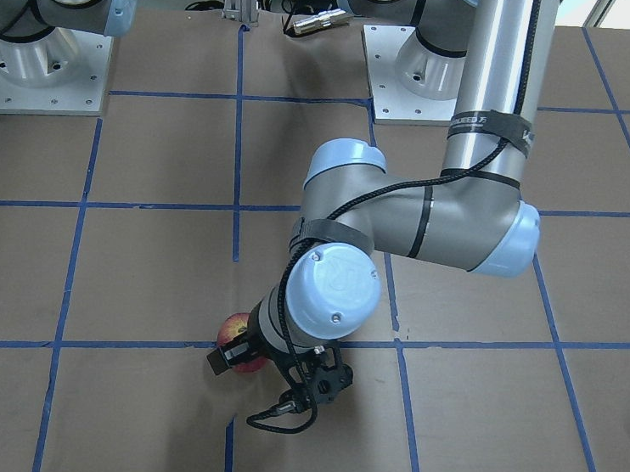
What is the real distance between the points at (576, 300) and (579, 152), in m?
0.31
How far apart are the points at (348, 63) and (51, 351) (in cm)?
75.3
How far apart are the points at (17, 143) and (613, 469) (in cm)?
104.7
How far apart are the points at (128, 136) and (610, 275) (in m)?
0.83
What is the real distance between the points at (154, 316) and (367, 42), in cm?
68.8
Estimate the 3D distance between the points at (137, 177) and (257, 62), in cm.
34.7
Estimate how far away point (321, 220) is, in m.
0.54
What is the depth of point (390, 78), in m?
1.12
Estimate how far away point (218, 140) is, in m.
1.04
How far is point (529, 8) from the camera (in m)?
0.54
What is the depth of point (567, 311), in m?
0.91
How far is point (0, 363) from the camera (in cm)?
82.6
